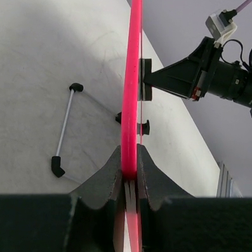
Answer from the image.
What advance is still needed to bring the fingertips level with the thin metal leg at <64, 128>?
126 millimetres
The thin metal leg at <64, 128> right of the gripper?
no
